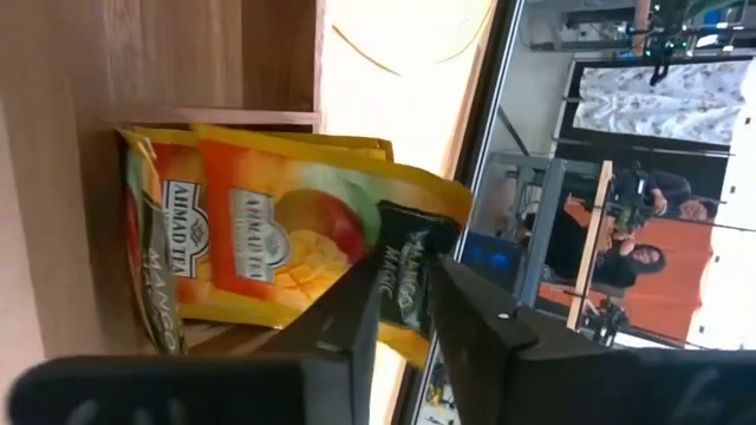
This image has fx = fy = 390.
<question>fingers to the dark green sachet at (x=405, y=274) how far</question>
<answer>8 mm.</answer>
